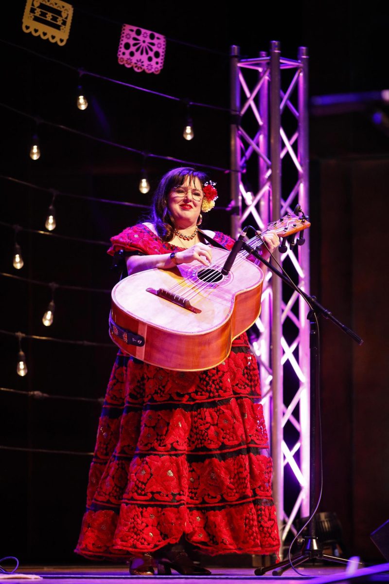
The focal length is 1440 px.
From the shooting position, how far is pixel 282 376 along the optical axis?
8789 millimetres

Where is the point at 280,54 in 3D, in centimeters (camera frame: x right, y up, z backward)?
(52, 144, -875)

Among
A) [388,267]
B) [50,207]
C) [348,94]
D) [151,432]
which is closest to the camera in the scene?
[348,94]

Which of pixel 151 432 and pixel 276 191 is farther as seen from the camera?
pixel 276 191

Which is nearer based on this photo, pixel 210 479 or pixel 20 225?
pixel 210 479

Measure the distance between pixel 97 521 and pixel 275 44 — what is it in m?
3.38

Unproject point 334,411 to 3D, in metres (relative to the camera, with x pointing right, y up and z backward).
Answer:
(0.89, -0.76, -9.20)

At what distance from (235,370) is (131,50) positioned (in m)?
2.91

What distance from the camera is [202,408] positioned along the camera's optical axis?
242 inches

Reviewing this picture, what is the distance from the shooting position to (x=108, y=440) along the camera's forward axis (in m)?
6.51

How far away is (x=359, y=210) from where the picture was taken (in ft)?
31.0

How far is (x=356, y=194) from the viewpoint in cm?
945

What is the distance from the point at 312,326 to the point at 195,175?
1.22 metres

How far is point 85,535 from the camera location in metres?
6.12

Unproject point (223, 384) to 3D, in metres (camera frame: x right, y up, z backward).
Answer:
(0.13, -0.40, -6.23)

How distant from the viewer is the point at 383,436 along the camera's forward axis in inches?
360

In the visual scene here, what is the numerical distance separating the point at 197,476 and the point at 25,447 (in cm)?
256

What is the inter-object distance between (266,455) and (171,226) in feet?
3.90

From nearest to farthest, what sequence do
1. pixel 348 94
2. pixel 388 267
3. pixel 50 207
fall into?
1. pixel 348 94
2. pixel 50 207
3. pixel 388 267

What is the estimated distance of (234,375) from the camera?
6371mm

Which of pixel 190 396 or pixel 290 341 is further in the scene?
pixel 290 341

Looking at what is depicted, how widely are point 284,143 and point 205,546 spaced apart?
11.5 feet

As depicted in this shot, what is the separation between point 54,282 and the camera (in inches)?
342
